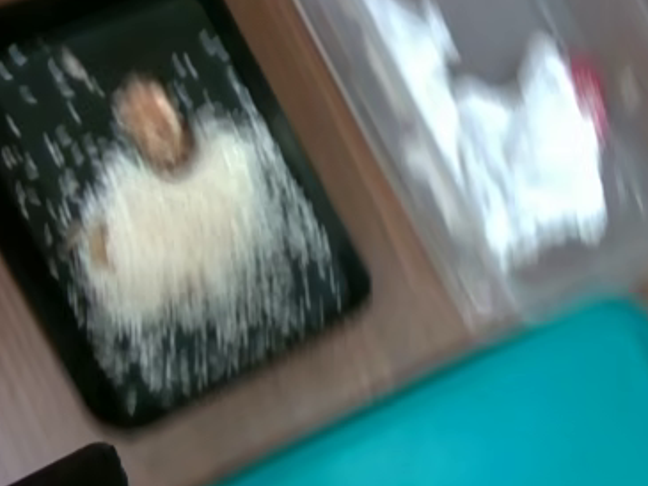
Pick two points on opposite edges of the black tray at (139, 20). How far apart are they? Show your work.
True size: about 19.0 cm
Edges: (0, 249), (275, 102)
Apparent size = sqrt((275 - 0)^2 + (249 - 102)^2) = 312 px
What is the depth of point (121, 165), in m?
0.381
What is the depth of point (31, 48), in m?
0.377
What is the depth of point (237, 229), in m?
0.392
